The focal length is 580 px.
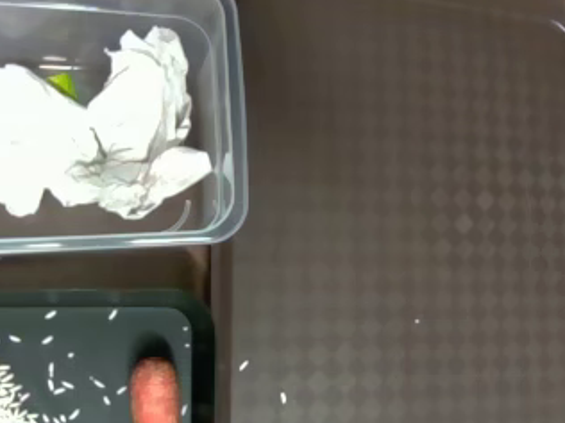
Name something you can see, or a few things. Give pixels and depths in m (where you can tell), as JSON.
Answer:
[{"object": "brown serving tray", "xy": [421, 250], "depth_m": 0.399}, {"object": "clear tub", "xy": [229, 107]}, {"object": "crumpled tissue", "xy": [65, 132], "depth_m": 0.328}]

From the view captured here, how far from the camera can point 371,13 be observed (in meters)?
0.42

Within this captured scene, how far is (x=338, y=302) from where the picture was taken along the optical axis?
0.38 metres

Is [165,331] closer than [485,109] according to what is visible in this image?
Yes

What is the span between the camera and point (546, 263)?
16.58 inches

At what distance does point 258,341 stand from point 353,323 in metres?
0.06

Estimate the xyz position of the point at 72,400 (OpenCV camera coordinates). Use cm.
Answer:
(-12.0, 10.9, 32.9)

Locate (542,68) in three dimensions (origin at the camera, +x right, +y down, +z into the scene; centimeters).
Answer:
(20.2, -11.1, 45.0)

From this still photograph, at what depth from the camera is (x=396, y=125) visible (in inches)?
16.20

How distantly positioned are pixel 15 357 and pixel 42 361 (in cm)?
1.4

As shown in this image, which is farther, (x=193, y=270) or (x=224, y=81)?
(x=193, y=270)

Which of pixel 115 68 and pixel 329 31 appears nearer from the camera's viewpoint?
pixel 115 68

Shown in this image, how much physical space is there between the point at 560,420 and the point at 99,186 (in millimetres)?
352

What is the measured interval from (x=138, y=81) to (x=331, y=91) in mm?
140

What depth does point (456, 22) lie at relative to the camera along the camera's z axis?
439 millimetres

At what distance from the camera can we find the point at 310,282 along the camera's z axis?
376 millimetres

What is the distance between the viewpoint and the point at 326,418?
1.189 feet

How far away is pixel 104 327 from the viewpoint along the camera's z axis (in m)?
0.34
